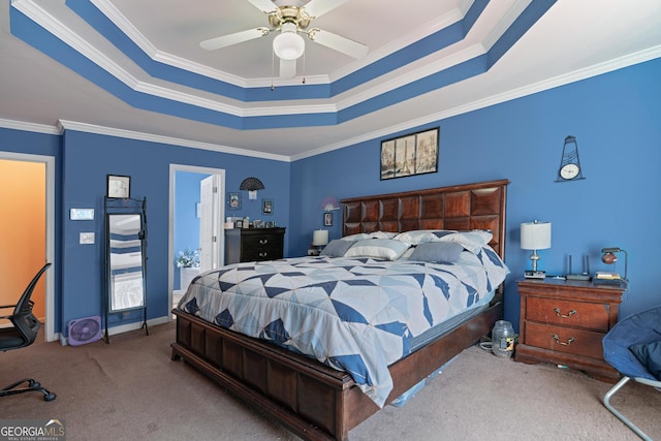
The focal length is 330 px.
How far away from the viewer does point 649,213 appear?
259 cm

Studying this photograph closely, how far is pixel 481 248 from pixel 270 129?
2.93 metres

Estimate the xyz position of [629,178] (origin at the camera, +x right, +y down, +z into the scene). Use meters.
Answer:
(2.46, -0.35, 2.68)

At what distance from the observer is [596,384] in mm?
2445

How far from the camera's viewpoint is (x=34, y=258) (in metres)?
4.54

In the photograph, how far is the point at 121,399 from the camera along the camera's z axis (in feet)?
7.73

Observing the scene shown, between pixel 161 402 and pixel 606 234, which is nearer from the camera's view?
pixel 161 402

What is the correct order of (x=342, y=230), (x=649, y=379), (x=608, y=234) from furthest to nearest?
(x=342, y=230) → (x=608, y=234) → (x=649, y=379)

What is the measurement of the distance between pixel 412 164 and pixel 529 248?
5.77 ft

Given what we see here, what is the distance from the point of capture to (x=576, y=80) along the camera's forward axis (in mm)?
2934

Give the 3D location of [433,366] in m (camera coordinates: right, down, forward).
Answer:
(0.71, 1.01, 2.27)

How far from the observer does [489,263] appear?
3.02m

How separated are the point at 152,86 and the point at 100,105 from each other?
54 cm

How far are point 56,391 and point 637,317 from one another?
165 inches

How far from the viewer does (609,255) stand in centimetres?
262

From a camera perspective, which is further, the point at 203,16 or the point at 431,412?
the point at 203,16

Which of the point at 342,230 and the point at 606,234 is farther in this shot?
the point at 342,230

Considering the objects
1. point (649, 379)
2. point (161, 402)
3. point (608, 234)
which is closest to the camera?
point (649, 379)

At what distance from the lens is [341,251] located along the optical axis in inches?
153

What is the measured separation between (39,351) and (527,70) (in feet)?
18.1

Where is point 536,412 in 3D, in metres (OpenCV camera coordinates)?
(1.33, 1.24, 2.11)

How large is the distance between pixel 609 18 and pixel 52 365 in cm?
521

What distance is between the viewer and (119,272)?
13.3 ft
